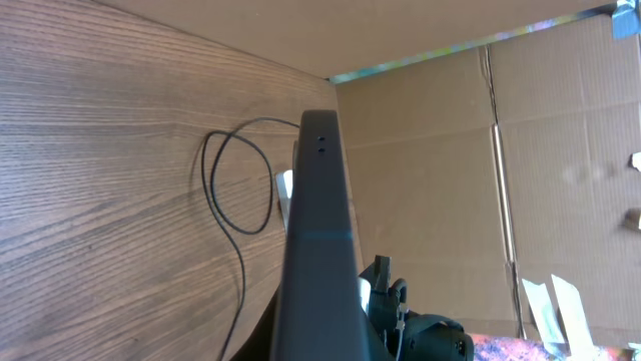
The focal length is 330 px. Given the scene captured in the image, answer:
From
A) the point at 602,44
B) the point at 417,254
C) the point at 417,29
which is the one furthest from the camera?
the point at 417,254

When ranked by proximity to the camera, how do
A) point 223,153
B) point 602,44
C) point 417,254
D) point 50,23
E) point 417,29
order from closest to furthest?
point 50,23 → point 223,153 → point 417,29 → point 602,44 → point 417,254

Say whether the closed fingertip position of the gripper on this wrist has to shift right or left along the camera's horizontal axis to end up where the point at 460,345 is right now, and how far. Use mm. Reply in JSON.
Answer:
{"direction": "right", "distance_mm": 123}

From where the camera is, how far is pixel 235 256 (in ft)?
1.900

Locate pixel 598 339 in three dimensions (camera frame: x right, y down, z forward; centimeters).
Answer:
(69.8, 39.9, 81.2)

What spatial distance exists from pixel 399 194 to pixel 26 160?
2.846 ft

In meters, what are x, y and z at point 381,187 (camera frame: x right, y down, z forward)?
(0.188, 0.019, 1.029)

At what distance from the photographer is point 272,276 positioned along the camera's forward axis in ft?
2.181

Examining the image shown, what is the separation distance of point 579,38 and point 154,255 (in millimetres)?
1001

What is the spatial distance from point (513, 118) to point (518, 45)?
182mm

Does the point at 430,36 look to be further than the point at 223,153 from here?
Yes

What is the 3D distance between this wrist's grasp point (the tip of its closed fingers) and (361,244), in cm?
101.6

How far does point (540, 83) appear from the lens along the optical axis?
0.806 meters

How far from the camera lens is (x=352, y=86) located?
1024mm

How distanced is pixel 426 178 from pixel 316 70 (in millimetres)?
442

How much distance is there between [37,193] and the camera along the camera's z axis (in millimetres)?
336

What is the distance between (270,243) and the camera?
2.199 feet

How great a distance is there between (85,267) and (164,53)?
0.322m

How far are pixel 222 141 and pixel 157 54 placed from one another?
170 millimetres

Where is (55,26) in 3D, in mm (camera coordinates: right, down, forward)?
(-305, -177, 369)

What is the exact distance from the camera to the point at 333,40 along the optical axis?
0.685 m

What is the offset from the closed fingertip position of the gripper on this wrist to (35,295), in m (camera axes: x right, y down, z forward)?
(-0.288, 0.082, 0.231)

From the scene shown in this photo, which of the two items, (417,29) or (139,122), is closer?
(139,122)

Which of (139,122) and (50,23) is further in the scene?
(139,122)

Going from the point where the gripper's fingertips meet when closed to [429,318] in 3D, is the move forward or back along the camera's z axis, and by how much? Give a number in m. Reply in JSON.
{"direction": "forward", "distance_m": 0.205}

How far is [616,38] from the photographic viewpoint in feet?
2.418

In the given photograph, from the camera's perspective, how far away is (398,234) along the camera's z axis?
40.19 inches
